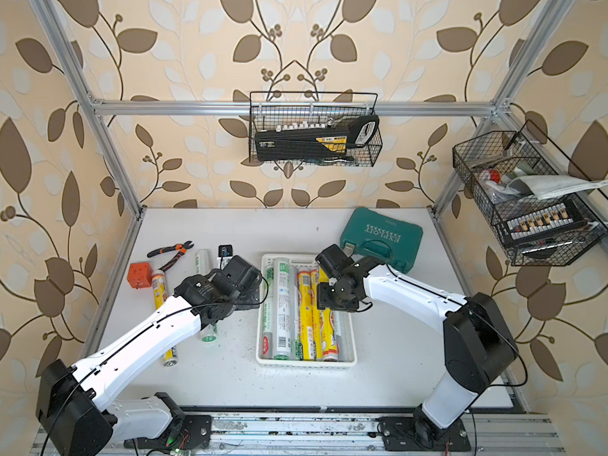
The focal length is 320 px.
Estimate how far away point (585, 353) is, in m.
0.69
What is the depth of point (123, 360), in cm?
43.9
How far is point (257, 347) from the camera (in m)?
0.81
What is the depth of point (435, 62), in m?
0.85
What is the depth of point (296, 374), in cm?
84.8
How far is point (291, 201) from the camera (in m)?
1.24
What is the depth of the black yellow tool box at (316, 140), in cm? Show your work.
Endpoints: (315, 121), (318, 158)
True size ~ 9.5 cm
Apparent size = sqrt((318 - 315)**2 + (158 - 121)**2) = 37 px
Depth = focal length * true size / apparent size = 320 * 9.5 / 37 = 82.2 cm
